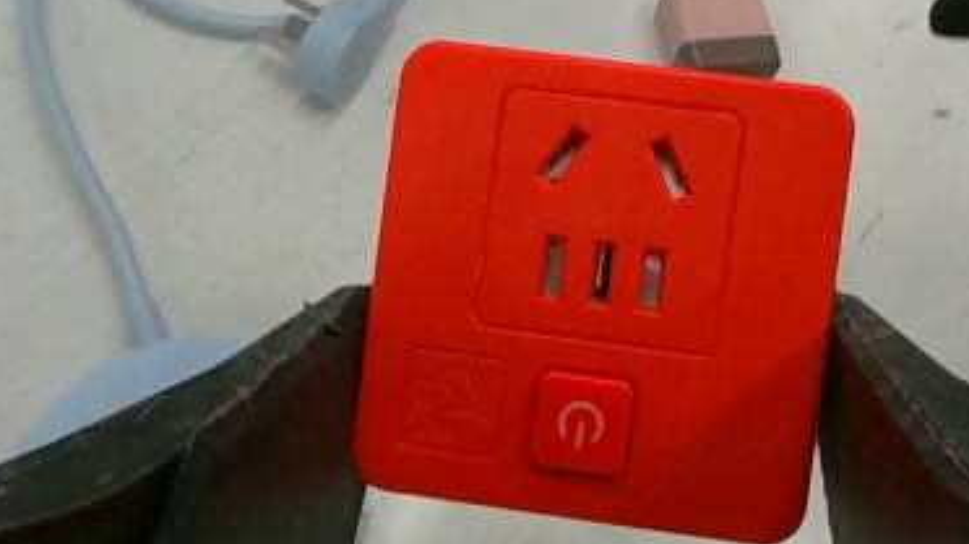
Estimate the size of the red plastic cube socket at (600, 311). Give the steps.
Physical span ~ 5.8 cm
Edges: (574, 516), (632, 65)
Apparent span = sqrt((632 - 574)**2 + (516 - 65)**2) = 455 px
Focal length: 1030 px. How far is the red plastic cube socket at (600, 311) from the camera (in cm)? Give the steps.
Depth = focal length * physical span / apparent span = 1030 * 5.8 / 455 = 13.1 cm
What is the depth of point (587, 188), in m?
0.130
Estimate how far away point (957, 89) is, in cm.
45.7
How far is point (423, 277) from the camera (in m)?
0.130
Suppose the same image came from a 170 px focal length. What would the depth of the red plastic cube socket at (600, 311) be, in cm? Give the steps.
Depth = focal length * physical span / apparent span = 170 * 5.8 / 455 = 2.2 cm
